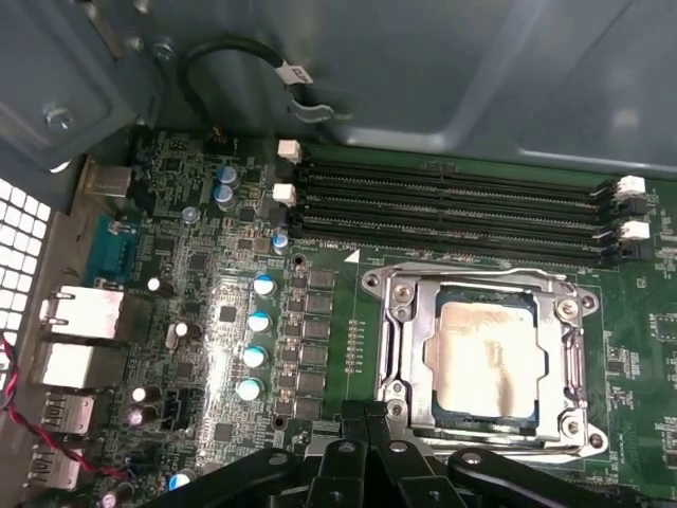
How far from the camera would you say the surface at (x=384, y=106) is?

17.3 cm

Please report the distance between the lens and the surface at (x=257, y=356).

16.2 cm

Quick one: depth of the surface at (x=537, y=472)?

9.6 cm

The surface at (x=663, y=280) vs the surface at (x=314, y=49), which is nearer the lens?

the surface at (x=314, y=49)

